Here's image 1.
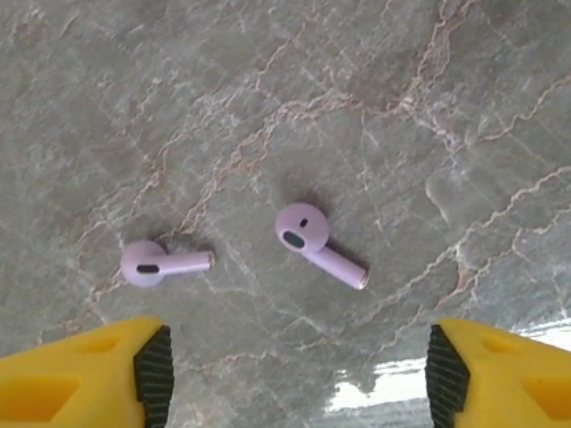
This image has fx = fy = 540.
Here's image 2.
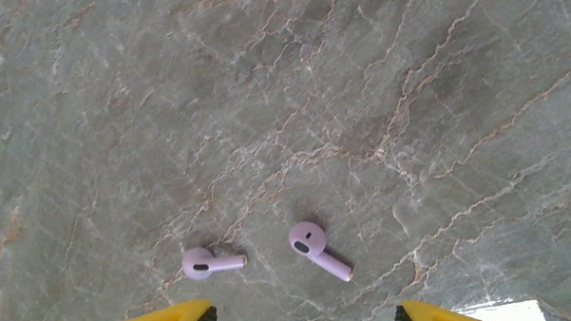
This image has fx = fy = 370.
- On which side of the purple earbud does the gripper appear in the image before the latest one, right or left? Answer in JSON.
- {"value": "right"}
